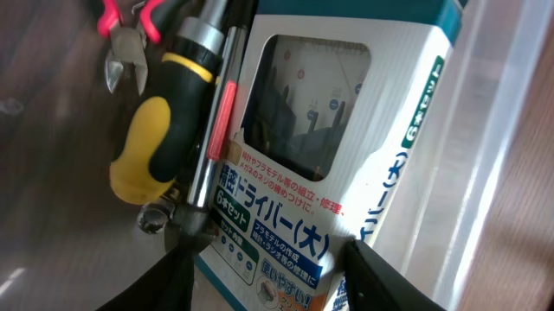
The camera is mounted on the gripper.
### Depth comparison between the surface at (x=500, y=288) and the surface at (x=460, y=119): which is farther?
The surface at (x=500, y=288).

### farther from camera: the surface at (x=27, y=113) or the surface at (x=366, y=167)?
The surface at (x=27, y=113).

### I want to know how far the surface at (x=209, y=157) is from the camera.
11.4 cm.

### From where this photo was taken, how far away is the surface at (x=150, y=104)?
11.0 cm.

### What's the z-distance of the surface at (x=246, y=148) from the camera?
11.1 cm.

